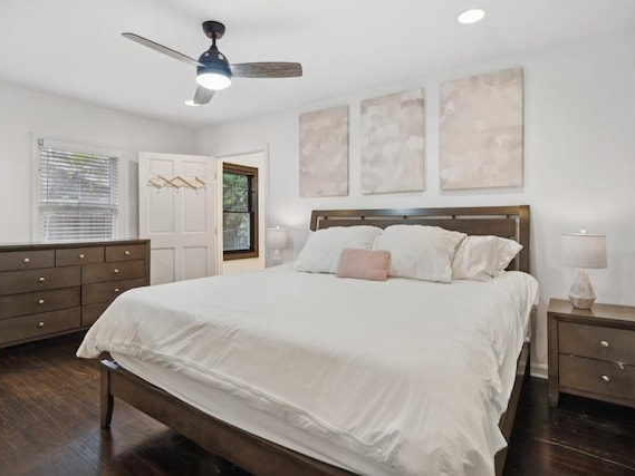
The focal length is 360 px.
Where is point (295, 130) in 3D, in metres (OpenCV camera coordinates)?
(-0.26, -1.26, 4.21)

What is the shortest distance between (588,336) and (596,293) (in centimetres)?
58

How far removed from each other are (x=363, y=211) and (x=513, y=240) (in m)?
1.37

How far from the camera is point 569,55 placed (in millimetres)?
2744

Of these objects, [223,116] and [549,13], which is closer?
[549,13]

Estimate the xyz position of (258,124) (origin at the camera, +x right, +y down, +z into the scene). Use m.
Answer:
(-0.75, -1.45, 4.55)

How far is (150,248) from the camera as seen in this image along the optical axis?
13.8ft

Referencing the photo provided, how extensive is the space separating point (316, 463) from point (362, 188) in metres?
2.83

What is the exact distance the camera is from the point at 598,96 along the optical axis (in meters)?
2.65

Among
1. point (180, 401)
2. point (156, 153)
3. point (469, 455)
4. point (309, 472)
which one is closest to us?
point (469, 455)

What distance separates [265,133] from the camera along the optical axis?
14.7 feet

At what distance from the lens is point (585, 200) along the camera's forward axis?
8.85ft

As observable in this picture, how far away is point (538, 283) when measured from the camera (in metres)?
2.87

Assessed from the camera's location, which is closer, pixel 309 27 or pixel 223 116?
pixel 309 27

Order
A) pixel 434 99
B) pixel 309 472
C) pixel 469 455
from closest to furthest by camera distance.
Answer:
1. pixel 469 455
2. pixel 309 472
3. pixel 434 99

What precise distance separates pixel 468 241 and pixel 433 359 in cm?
189

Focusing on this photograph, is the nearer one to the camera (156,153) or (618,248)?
(618,248)

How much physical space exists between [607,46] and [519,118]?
700 mm

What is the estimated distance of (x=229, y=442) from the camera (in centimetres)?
147

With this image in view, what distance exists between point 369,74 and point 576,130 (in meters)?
1.73

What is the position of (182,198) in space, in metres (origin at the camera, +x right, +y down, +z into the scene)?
(-1.80, -0.52, 4.75)

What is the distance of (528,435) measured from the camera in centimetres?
206

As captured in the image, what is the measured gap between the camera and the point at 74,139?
400 cm
